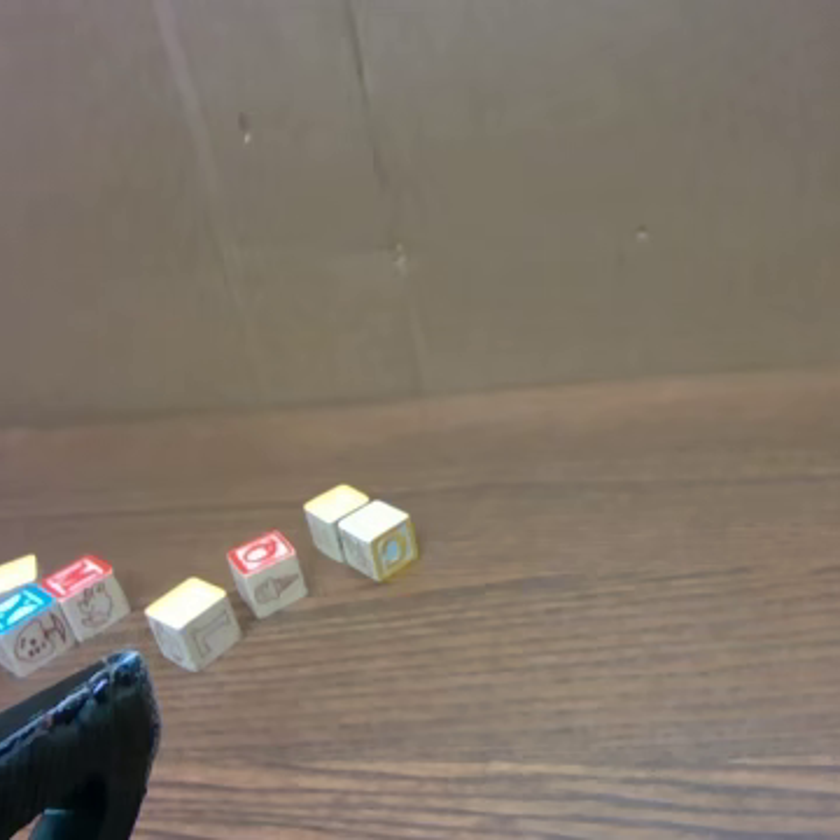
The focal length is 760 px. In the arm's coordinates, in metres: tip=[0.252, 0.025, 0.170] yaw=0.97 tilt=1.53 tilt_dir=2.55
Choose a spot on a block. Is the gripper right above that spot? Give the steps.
Block: pixel (192, 621)
Where the gripper would land: below the image
Gap right in the image: about -0.182 m
Gap up in the image: about 0.213 m
Image right, in the arm's axes = (cos(yaw), sin(yaw)) = (cos(0.97), sin(0.97)) = (0.565, 0.825)
Image up, in the arm's axes = (-sin(yaw), cos(yaw)) = (-0.825, 0.565)
Move = gap right * image right + gap up * image up = -0.182 * (0.565, 0.825) + 0.213 * (-0.825, 0.565) = (-0.279, -0.030) m
Goal = tip + move = (0.252, 0.025) + (-0.279, -0.030) = (-0.027, -0.005) m
Distance to move = sqrt((-0.279)^2 + (-0.030)^2) = 0.281 m
Lined up (within 0.02 m)? 0.281 >= 0.02, so no
